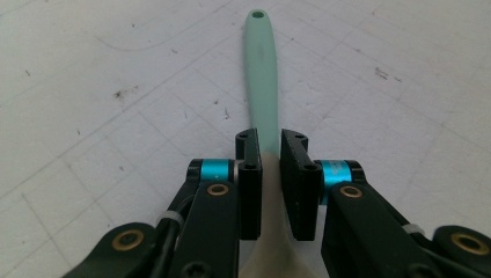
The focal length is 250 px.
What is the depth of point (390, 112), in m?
0.131
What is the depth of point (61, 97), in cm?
13.2
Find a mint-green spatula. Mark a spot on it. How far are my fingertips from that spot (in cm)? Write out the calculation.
Where the fingertips would meet: at (267, 155), depth ≈ 11.4 cm
Mint-green spatula: at (262, 87), depth ≈ 12.8 cm
Forward = object depth - fingertip depth = 12.8 - 11.4 = 1.4 cm
Right of the fingertips ≈ -0.1 cm
Down from the fingertips ≈ -3.4 cm
Straight-line distance = √(forward² + right² + down²) = √(1.4² + (-0.1)² + (-3.4)²) = 3.7 cm
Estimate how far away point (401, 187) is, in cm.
11.1
